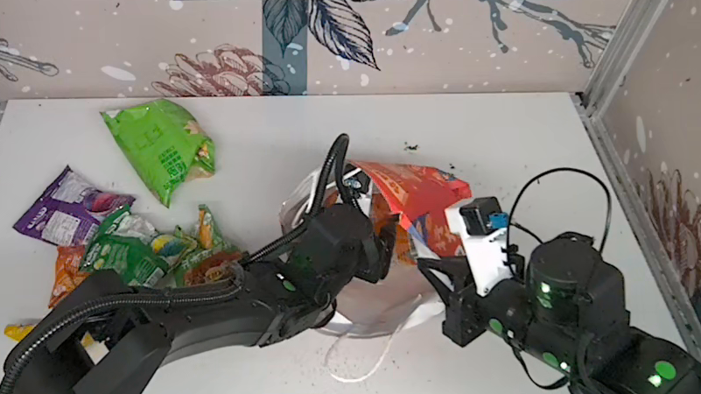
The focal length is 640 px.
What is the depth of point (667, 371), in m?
0.512
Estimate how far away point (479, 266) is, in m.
0.627
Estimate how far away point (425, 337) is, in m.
0.703
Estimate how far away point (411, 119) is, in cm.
119.8
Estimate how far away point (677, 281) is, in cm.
103.0
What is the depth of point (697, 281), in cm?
98.4
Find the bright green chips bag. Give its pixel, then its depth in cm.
(171, 147), 106.4 cm
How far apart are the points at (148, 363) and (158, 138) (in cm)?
63.7
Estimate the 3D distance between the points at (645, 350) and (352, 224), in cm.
28.8
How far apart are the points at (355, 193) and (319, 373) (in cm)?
29.8
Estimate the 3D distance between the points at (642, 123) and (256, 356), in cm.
79.3
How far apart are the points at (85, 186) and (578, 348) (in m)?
0.773
